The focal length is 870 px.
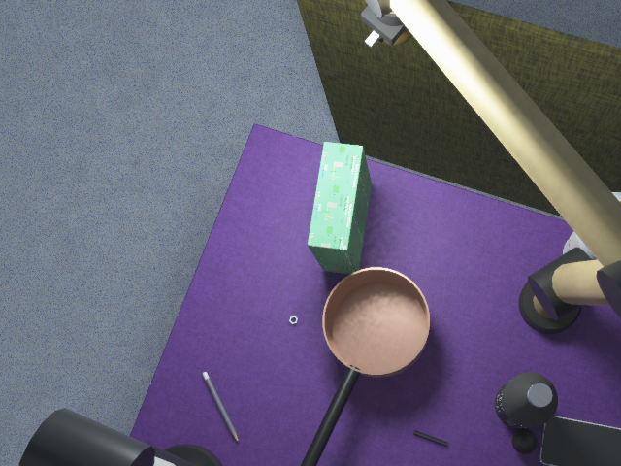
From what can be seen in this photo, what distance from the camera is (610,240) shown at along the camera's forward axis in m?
0.905

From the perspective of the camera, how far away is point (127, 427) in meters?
2.328

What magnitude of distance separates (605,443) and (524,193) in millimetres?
969

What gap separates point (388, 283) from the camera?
1.477 metres

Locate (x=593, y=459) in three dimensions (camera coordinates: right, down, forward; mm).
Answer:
(446, 358, 1363)

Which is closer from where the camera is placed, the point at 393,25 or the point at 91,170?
the point at 393,25

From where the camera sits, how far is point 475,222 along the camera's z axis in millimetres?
1485

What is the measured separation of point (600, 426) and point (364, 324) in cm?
41.1

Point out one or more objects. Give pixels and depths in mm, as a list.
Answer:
- box (340, 208): 1313 mm
- bottle (526, 401): 1158 mm
- pot (370, 335): 1461 mm
- ball (524, 441): 1354 mm

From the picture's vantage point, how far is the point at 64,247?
2471 millimetres

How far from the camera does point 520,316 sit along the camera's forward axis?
143.8cm

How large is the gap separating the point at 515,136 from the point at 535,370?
22.43 inches

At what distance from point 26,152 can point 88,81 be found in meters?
0.274

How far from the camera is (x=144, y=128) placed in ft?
8.277

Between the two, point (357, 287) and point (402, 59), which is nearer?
point (357, 287)

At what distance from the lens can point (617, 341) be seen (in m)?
1.408

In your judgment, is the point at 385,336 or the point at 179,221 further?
the point at 179,221

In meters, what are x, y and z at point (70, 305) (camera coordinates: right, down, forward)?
(-0.659, 0.199, 2.428)
